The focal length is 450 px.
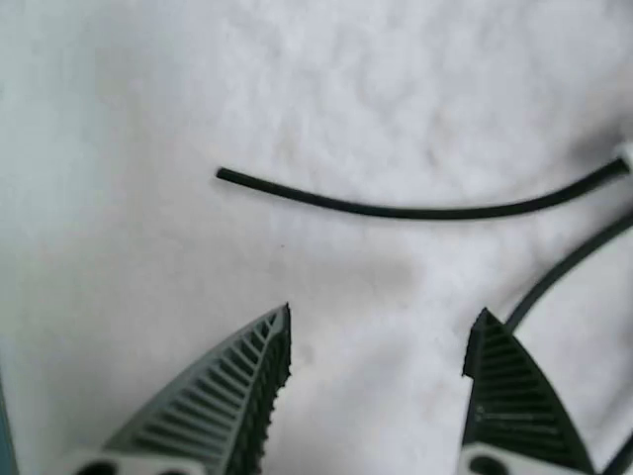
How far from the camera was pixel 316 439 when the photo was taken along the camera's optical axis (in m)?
0.153

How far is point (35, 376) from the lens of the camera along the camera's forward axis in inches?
6.78

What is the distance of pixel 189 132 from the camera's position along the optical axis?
0.518 feet

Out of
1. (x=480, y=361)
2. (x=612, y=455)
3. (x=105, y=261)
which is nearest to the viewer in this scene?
(x=480, y=361)

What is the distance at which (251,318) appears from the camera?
0.512 ft

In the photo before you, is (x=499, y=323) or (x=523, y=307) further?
(x=523, y=307)

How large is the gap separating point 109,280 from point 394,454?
118mm

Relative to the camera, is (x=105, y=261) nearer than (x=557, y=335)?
No

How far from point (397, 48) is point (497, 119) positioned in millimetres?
39

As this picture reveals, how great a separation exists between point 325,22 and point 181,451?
132mm

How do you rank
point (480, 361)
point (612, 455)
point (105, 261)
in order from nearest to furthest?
point (480, 361) → point (612, 455) → point (105, 261)

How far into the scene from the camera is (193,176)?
158 millimetres

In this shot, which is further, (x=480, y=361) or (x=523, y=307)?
(x=523, y=307)

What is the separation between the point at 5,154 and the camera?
0.171m

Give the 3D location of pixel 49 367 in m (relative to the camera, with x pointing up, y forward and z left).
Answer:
(-0.050, 0.171, 0.102)

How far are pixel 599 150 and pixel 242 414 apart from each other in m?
0.126

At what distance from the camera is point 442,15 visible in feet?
0.466

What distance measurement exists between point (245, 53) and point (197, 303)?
88 mm

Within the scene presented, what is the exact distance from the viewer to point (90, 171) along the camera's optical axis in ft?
0.542

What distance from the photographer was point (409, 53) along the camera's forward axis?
5.67 inches

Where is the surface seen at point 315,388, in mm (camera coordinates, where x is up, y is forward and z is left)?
(-52, 153, 1)

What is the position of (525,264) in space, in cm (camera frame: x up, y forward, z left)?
(-0.9, 14.0, -6.5)

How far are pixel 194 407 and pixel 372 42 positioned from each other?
0.395 ft
